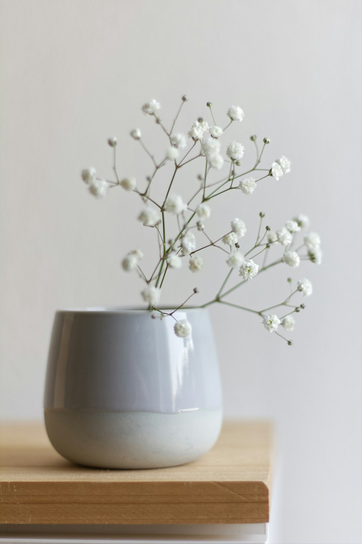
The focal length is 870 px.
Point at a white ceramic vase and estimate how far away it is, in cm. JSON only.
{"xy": [132, 388], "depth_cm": 44.2}
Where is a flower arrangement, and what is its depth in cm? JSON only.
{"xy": [201, 213], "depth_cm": 42.9}
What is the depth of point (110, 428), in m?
0.439
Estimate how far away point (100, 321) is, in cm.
44.8
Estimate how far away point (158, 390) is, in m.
0.445
